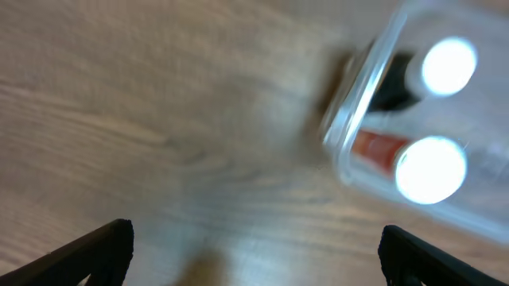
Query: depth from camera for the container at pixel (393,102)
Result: 19.3 cm
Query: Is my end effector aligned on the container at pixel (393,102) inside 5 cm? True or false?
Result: False
